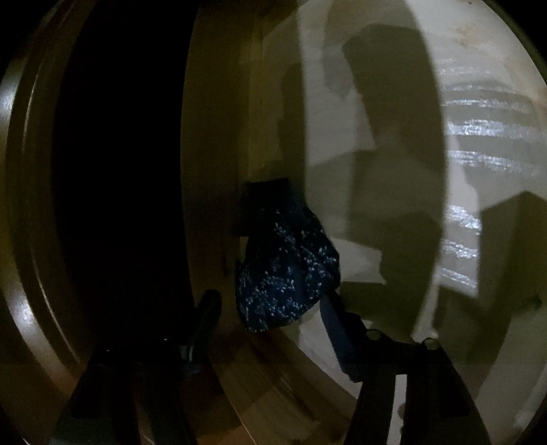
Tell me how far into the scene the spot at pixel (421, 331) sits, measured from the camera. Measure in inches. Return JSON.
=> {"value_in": 3.0}
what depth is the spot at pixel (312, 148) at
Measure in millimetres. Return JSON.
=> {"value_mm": 125}
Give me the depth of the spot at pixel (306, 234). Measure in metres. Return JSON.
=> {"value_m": 0.121}
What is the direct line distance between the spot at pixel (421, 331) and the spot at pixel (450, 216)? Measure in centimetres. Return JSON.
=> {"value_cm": 5.7}
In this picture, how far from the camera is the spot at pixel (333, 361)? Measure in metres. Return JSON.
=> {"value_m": 0.133}
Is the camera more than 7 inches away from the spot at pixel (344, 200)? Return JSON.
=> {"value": false}
